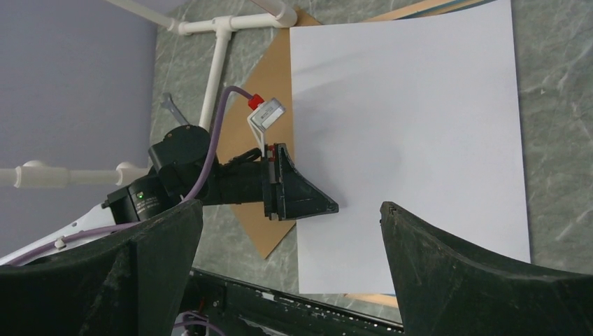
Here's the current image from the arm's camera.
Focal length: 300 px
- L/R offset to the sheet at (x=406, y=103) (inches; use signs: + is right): 6.1
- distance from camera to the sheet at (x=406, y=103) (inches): 17.0
